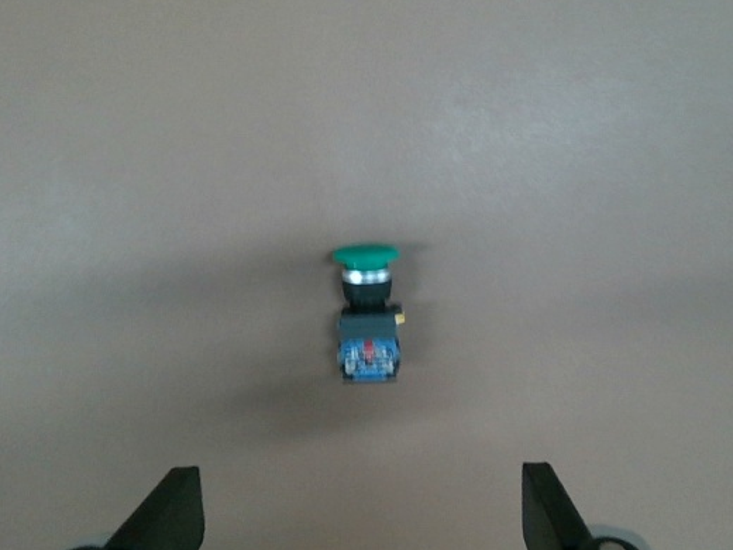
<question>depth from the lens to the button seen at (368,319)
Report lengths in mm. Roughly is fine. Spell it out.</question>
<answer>Three hundred fourteen millimetres.</answer>
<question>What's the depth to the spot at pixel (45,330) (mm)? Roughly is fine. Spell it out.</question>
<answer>Three hundred fifty-seven millimetres.</answer>
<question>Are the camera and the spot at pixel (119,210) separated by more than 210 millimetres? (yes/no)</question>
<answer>Yes.</answer>
